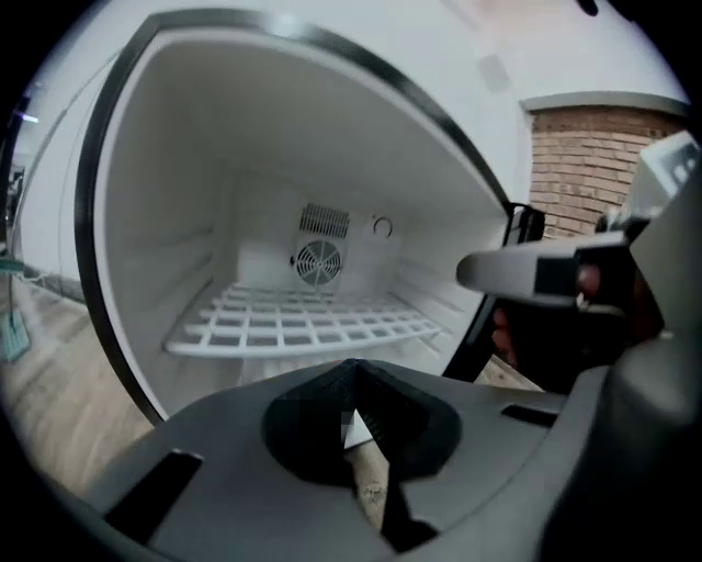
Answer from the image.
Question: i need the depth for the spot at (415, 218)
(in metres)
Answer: 0.329 metres

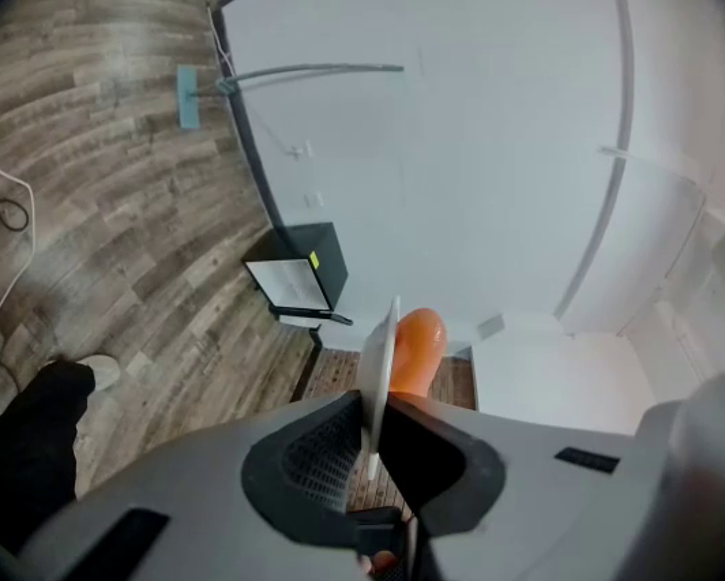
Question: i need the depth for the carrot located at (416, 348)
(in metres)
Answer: 0.107 metres

